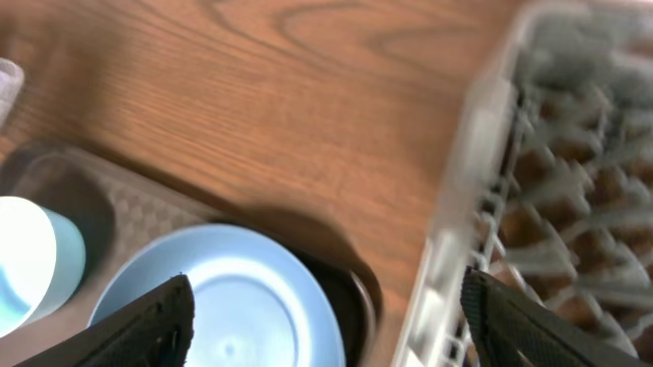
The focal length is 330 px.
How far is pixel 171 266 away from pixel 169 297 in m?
0.21

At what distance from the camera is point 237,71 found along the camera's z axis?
0.34 m

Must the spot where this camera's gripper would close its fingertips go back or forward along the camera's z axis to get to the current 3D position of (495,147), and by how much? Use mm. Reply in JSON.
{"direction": "forward", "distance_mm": 104}

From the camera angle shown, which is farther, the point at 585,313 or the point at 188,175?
the point at 188,175

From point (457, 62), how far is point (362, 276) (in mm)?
220

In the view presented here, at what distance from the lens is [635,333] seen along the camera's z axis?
0.767 ft

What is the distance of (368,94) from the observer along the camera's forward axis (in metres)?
0.32

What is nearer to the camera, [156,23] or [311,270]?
[311,270]

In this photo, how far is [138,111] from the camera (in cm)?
35.0

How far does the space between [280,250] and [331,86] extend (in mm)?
171

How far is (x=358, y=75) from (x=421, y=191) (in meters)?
0.13

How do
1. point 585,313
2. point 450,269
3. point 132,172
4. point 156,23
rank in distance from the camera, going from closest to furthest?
point 450,269 → point 585,313 → point 132,172 → point 156,23

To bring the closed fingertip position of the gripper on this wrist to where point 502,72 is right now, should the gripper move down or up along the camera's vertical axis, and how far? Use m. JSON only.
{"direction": "up", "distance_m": 0.106}

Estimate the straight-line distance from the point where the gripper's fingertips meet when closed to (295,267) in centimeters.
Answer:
15.8

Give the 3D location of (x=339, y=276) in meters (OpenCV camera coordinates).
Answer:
(0.013, 0.080, 0.281)

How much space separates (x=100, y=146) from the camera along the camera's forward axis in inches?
13.62

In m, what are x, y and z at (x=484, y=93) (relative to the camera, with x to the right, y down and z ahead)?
(0.121, -0.067, 0.248)

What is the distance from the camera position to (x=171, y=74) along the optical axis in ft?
1.17

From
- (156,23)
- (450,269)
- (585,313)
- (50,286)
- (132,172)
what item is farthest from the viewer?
(156,23)

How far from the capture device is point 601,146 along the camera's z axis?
0.885 ft

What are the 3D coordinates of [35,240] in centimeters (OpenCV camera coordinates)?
(-28.4, 5.7, 32.3)

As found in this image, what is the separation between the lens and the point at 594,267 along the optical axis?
252mm

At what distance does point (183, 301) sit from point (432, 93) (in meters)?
0.29

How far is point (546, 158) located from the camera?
10.81 inches

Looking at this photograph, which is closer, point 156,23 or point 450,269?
point 450,269

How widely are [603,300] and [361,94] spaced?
257 mm

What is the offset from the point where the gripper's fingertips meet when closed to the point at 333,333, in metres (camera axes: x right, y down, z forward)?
(0.007, 0.072, 0.136)
